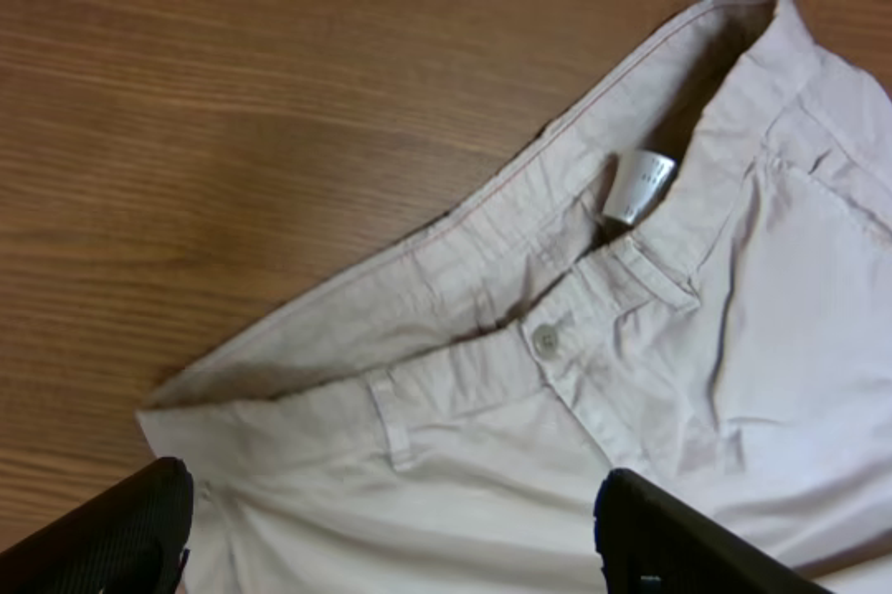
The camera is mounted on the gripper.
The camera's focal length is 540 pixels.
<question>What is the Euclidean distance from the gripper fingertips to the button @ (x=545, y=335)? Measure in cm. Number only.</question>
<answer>23.0</answer>
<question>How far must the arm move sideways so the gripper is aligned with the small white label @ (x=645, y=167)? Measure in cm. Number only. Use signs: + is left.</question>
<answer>-13.9</answer>
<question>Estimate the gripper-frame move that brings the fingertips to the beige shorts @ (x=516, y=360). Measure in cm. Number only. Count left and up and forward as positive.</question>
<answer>[-6.8, -9.7, 19.3]</answer>
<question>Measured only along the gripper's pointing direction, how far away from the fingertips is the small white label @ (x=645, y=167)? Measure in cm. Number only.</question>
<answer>23.3</answer>
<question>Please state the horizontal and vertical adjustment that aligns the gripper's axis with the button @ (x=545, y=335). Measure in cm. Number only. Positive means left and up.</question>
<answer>[-8.5, -8.3]</answer>
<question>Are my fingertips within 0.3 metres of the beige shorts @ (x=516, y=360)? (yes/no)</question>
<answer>Yes.</answer>
